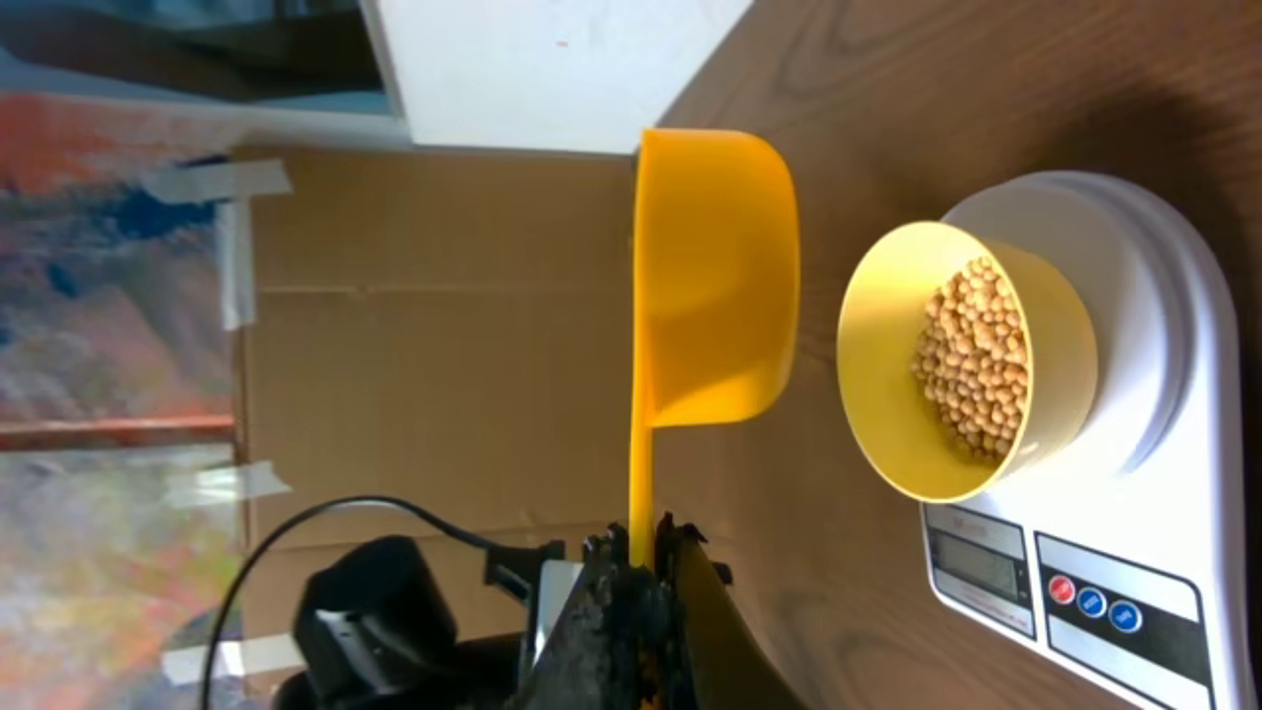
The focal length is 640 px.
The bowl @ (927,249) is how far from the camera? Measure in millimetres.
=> 284 mm
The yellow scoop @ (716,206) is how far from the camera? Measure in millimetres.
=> 107 mm
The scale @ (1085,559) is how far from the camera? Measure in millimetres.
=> 265 mm
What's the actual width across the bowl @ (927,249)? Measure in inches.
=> 4.5 in
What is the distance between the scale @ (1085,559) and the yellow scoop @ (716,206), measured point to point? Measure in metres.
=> 0.262 m
